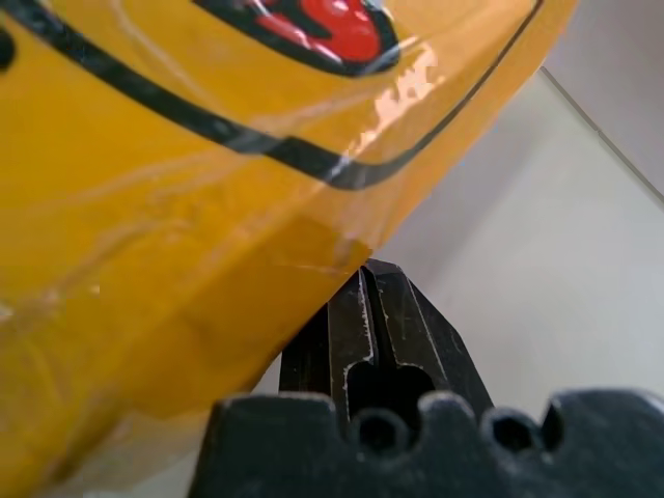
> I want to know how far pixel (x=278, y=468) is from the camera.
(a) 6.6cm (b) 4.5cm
(b) 4.5cm
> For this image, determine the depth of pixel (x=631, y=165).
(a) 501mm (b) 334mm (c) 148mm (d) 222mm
(c) 148mm
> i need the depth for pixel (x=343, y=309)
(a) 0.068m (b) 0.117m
(a) 0.068m
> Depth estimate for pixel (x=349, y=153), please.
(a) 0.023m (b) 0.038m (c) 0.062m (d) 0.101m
(c) 0.062m
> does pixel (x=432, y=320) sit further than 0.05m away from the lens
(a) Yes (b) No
(a) Yes
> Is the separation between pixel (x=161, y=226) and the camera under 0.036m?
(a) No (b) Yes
(a) No
